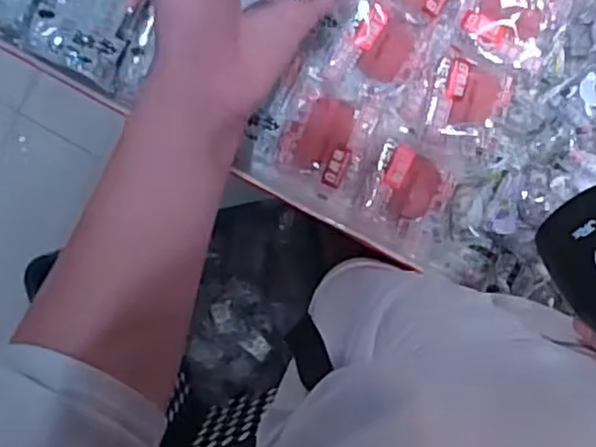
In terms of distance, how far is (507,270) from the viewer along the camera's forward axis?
0.59 metres

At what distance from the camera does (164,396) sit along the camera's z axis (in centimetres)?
43.0

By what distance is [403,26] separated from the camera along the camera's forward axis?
0.57 metres

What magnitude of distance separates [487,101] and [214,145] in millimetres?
257

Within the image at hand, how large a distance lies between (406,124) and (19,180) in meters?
1.22

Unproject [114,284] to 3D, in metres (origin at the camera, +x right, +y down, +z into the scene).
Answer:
(-0.096, 0.033, 0.402)

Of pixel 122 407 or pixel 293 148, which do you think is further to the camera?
pixel 293 148

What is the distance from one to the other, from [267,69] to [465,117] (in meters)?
0.21

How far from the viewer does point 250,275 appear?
4.589 ft

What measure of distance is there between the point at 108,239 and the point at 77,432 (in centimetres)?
10.1

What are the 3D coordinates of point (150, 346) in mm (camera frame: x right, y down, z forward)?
(-81, 69, 417)

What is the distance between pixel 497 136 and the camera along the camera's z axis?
585mm

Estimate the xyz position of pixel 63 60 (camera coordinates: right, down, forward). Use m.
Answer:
(-0.172, -0.123, 0.564)

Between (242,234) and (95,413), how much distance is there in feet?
3.25

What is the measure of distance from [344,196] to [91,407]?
0.935 feet

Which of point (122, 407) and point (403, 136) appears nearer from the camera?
point (122, 407)

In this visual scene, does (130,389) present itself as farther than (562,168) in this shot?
No

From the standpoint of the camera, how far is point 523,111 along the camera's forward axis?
57.5 cm

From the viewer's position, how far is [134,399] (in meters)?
0.41

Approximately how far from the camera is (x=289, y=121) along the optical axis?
583mm

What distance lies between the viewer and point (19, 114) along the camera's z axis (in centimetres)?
156.3
